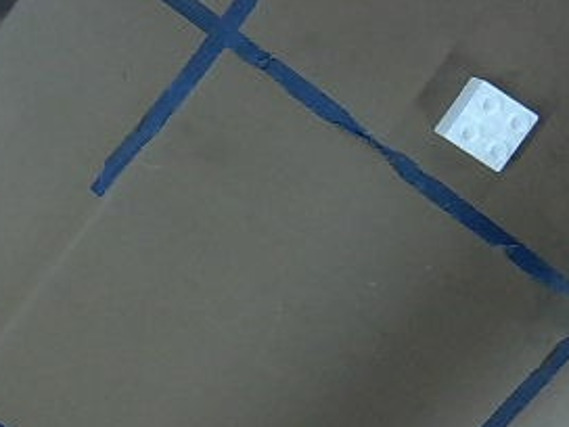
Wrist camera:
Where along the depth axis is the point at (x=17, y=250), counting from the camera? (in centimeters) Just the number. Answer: 48.2
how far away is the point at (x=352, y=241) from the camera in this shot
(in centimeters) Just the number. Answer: 49.9
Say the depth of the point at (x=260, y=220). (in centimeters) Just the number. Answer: 49.1
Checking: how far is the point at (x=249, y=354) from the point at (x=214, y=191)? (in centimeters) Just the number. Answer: 8.9
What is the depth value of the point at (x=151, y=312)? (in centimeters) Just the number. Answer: 49.9
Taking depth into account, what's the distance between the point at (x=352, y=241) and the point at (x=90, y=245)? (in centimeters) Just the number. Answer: 13.1
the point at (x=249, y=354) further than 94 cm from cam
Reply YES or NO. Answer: NO
